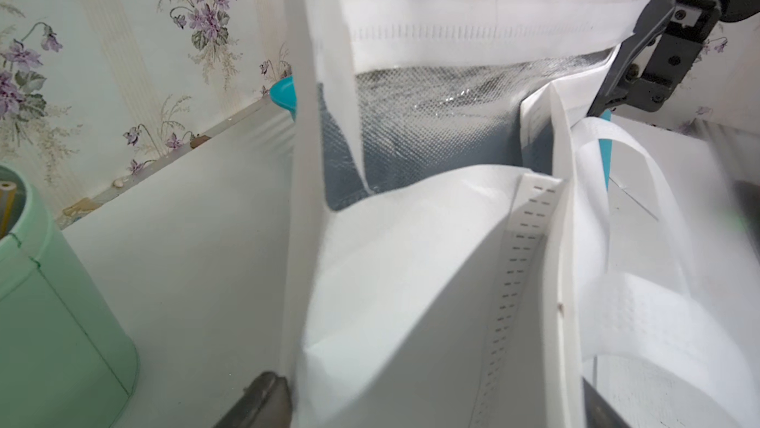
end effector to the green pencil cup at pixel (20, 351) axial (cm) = 6
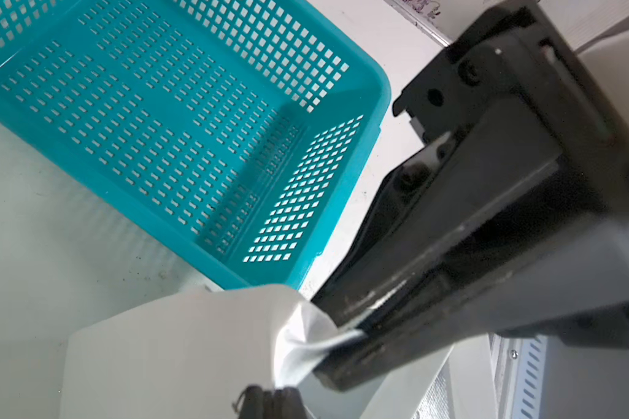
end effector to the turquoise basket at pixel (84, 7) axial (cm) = 40
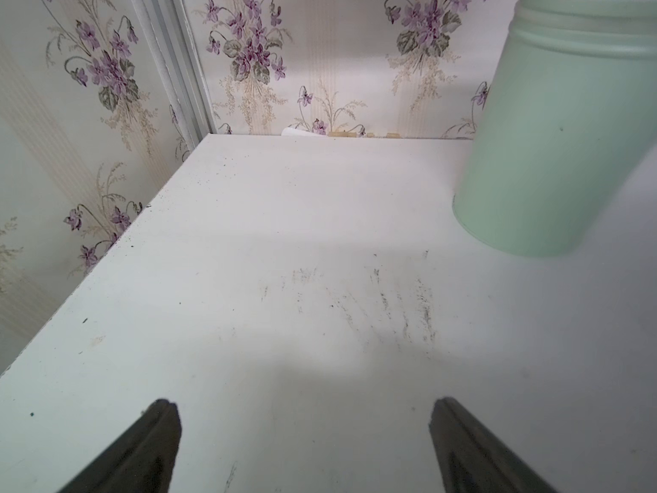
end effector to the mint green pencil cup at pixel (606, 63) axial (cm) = 11
